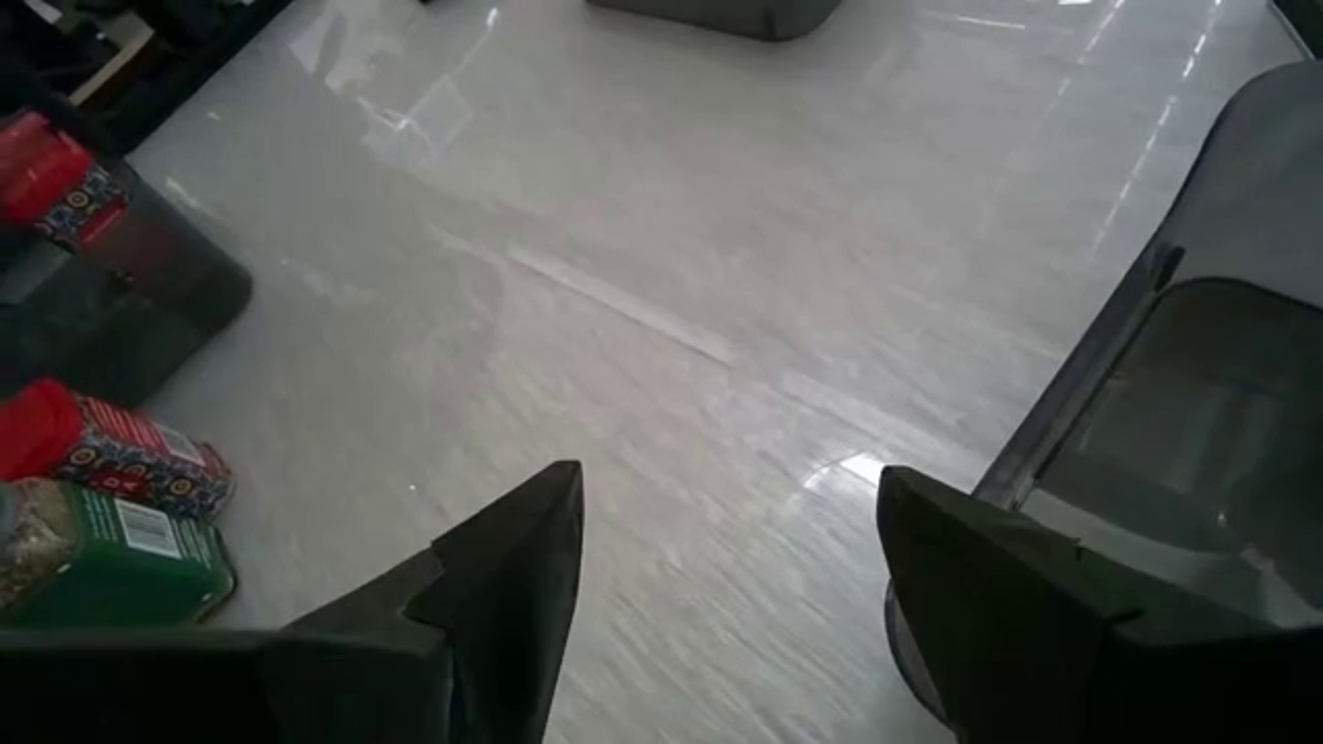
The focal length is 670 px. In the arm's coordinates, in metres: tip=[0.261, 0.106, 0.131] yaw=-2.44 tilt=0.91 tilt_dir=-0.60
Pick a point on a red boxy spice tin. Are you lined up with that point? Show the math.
Red boxy spice tin: pixel (75, 441)
Where the gripper would land if lowered straight down: (837, 616)
Error right in the picture ≈ -0.281 m
Error up in the picture ≈ 0.067 m
Picture right, in the arm's axes = (cos(yaw), sin(yaw)) = (cos(-2.44), sin(-2.44)) = (-0.764, -0.645)
Picture up, in the arm's axes = (-sin(yaw), cos(yaw)) = (0.645, -0.764)
Move = error right × picture right + error up × picture up = -0.281 × (-0.764, -0.645) + 0.067 × (0.645, -0.764) = (0.258, 0.130) m
New position = tip + move = (0.261, 0.106) + (0.258, 0.130) = (0.519, 0.236) m
Distance to move = √(0.258² + 0.130²) = 0.289 m
Lined up (within 0.02 m)? 0.289 ≥ 0.02, so no
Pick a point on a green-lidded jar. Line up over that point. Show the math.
Green-lidded jar: pixel (108, 565)
Where the gripper would land if lowered straight down: (837, 616)
Error right in the picture ≈ -0.261 m
Error up in the picture ≈ 0.021 m
Picture right, in the arm's axes = (cos(yaw), sin(yaw)) = (cos(-2.44), sin(-2.44)) = (-0.764, -0.645)
Picture up, in the arm's axes = (-sin(yaw), cos(yaw)) = (0.645, -0.764)
Move = error right × picture right + error up × picture up = -0.261 × (-0.764, -0.645) + 0.021 × (0.645, -0.764) = (0.213, 0.152) m
New position = tip + move = (0.261, 0.106) + (0.213, 0.152) = (0.474, 0.258) m
Distance to move = √(0.213² + 0.152²) = 0.262 m
Lined up before moving (within 0.02 m)? 0.262 ≥ 0.02, so no
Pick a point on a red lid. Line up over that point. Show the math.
Red lid: pixel (38, 414)
Where the gripper would land if lowered straight down: (837, 616)
Error right in the picture ≈ -0.294 m
Error up in the picture ≈ 0.077 m
Picture right, in the arm's axes = (cos(yaw), sin(yaw)) = (cos(-2.44), sin(-2.44)) = (-0.764, -0.645)
Picture up, in the arm's axes = (-sin(yaw), cos(yaw)) = (0.645, -0.764)
Move = error right × picture right + error up × picture up = -0.294 × (-0.764, -0.645) + 0.077 × (0.645, -0.764) = (0.274, 0.131) m
New position = tip + move = (0.261, 0.106) + (0.274, 0.131) = (0.535, 0.237) m
Distance to move = √(0.274² + 0.131²) = 0.304 m
Lined up before moving (within 0.02 m)? 0.304 ≥ 0.02, so no
